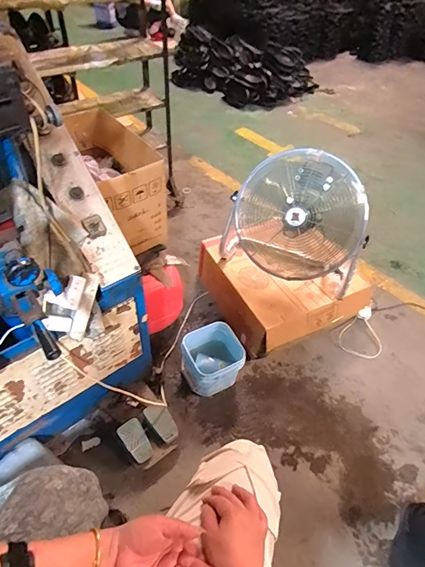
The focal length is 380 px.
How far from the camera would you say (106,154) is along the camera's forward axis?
170.6cm

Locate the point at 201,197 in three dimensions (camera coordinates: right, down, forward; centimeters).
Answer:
(-7.5, -56.4, 248.0)

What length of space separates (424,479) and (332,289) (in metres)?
0.782

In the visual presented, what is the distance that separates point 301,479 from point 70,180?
124.4 centimetres

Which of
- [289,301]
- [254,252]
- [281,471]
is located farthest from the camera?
[254,252]

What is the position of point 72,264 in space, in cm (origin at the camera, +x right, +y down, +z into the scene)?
(-37.3, -5.2, 100.8)

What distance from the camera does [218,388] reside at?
1.522 metres

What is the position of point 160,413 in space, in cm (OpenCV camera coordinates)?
(-18.7, 46.9, 136.2)

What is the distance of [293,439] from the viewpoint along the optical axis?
56.66 inches

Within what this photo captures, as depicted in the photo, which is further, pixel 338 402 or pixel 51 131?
pixel 338 402

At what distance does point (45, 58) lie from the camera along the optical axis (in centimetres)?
164.1

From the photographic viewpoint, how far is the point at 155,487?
4.282 ft

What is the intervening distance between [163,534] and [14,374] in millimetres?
664

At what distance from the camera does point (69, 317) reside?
98.9 centimetres

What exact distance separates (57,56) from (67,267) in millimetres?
1189

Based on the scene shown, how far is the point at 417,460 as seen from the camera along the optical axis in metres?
1.416

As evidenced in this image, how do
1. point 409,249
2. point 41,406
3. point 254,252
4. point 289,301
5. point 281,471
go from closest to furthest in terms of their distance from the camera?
1. point 41,406
2. point 281,471
3. point 289,301
4. point 254,252
5. point 409,249

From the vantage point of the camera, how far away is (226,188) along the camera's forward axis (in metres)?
2.631

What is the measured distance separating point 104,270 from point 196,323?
760 millimetres

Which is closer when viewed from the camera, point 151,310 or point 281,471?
point 281,471

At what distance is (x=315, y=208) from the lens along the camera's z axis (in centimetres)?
149.8

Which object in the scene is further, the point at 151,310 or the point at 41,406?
the point at 151,310

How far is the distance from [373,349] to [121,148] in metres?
1.452
